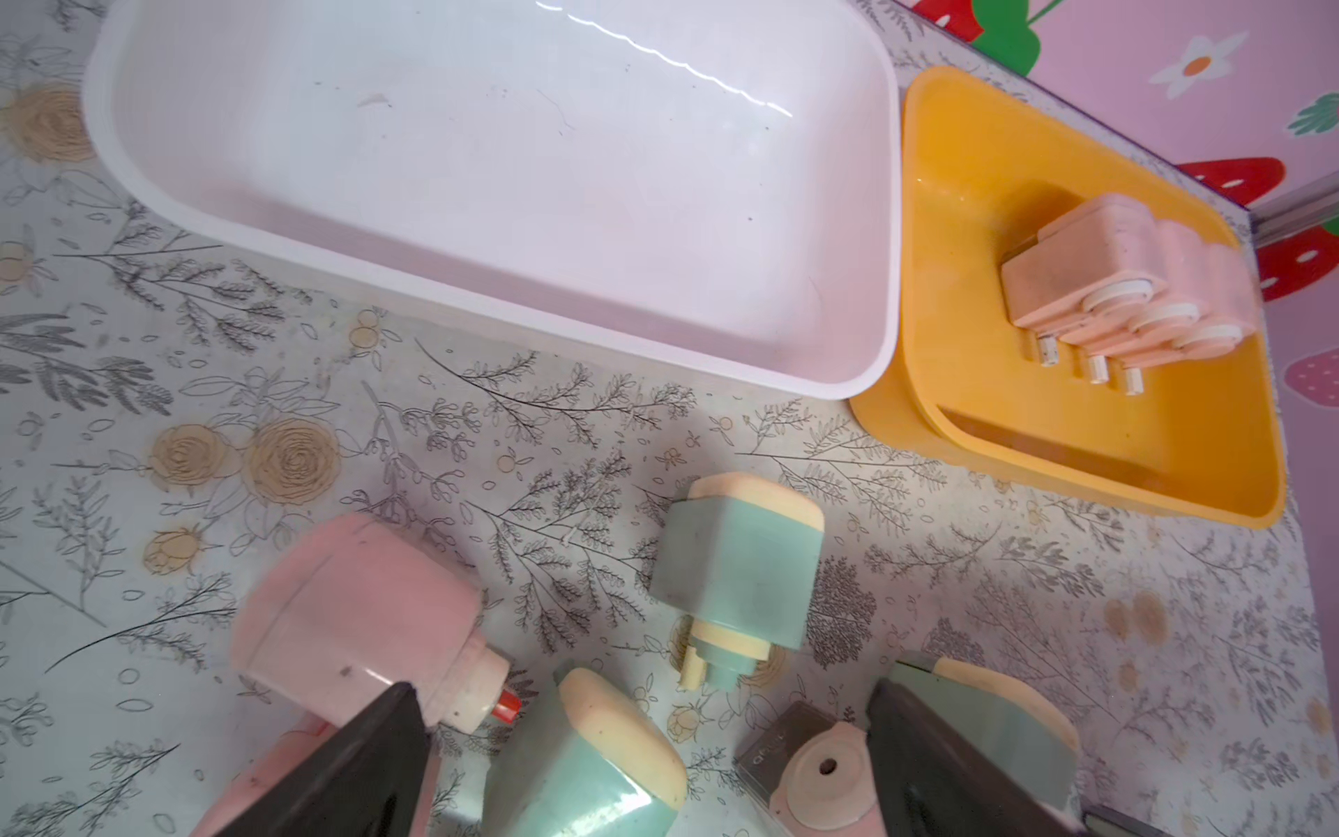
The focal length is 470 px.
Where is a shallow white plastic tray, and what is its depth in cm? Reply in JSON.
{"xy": [607, 172], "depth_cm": 29.7}
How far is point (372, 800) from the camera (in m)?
0.08
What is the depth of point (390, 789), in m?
0.08
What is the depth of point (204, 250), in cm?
22.8
